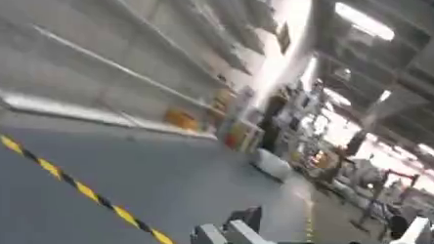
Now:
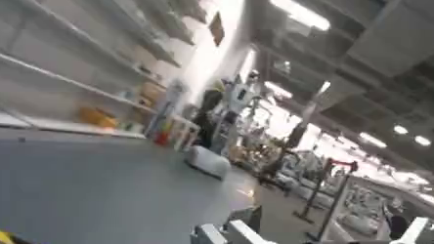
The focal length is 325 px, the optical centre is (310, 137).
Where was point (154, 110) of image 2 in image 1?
[226, 114]
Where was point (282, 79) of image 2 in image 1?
[341, 86]
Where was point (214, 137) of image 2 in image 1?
[277, 141]
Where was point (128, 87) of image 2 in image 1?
[206, 92]
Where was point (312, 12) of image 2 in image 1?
[376, 21]
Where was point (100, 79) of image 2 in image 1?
[185, 86]
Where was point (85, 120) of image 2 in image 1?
[172, 122]
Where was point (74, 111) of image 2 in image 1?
[165, 114]
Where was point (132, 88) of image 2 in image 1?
[209, 93]
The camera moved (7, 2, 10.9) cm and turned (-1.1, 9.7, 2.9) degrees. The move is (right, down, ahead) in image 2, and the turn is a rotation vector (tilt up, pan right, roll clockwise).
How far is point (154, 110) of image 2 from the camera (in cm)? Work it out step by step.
In image 1: (226, 114)
Lens distortion: small
With the camera's turn undone = (226, 114) rotated by (1.1, -9.7, -2.9) degrees = (163, 112)
Disparity in x = 163 - 154 = 9 px, too small to triangulate
Depth by eye ≈ 424.2 cm
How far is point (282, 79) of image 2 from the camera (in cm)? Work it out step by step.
In image 1: (341, 86)
Lens distortion: small
With the camera's turn undone = (341, 86) rotated by (1.1, -9.7, -2.9) degrees = (283, 80)
Disparity in x = 283 - 282 = 1 px, too small to triangulate
Depth by eye ≈ 801.4 cm
